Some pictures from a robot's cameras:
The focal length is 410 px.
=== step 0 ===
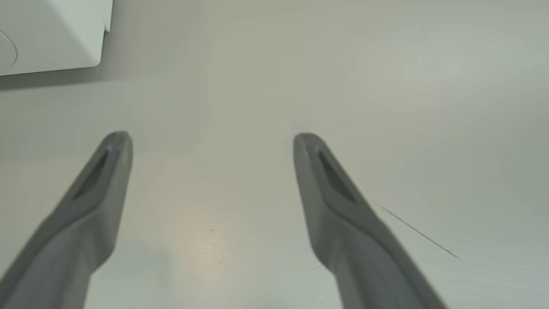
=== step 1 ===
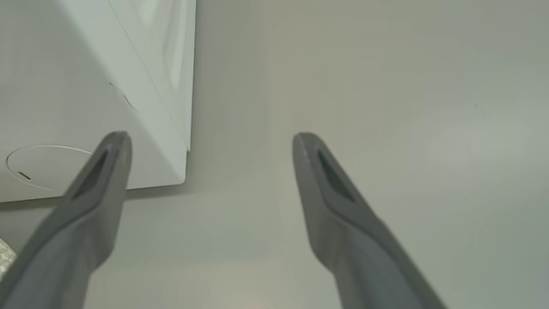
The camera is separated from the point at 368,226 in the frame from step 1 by 88 millimeters.
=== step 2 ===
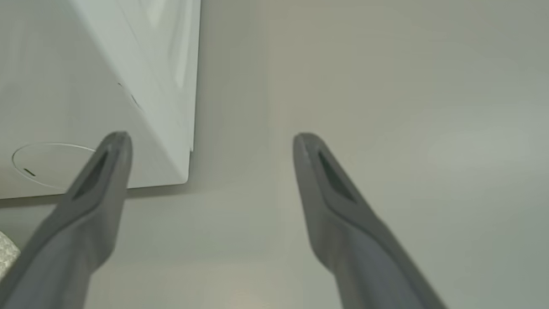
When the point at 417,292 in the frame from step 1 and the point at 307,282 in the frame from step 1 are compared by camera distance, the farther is the point at 307,282 in the frame from step 1.
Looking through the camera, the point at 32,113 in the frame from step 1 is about 307 millimeters away.
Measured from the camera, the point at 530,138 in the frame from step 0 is 364 millimeters away.
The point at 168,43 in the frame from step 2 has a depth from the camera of 436 millimeters.
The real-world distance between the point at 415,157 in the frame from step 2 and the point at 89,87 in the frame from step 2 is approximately 352 millimeters.
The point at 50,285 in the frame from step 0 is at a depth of 65 millimeters.
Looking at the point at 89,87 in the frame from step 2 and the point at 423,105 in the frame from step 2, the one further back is the point at 423,105 in the frame from step 2.
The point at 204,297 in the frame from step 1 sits 406 millimeters from the camera.
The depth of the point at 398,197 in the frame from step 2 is 458 millimeters.
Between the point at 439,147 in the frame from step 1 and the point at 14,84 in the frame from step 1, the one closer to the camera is the point at 14,84 in the frame from step 1.
